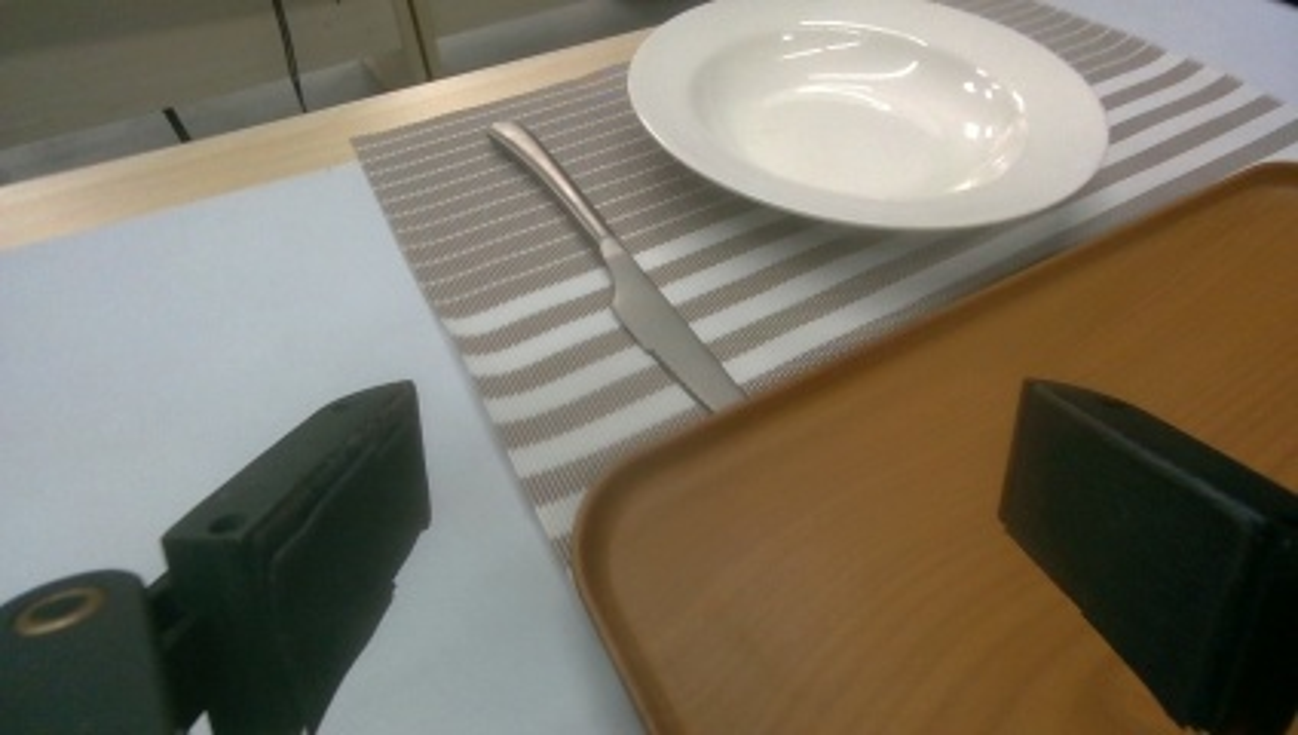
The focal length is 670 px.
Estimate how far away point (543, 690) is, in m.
0.172
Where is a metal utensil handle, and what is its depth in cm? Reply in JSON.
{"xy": [506, 133], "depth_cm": 32.5}
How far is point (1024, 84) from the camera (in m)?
0.313
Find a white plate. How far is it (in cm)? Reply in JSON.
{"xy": [877, 114], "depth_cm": 34.0}
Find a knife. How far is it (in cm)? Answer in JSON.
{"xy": [647, 313], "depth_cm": 25.4}
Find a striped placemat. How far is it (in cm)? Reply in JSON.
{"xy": [791, 286], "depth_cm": 26.6}
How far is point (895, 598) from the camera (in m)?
0.182
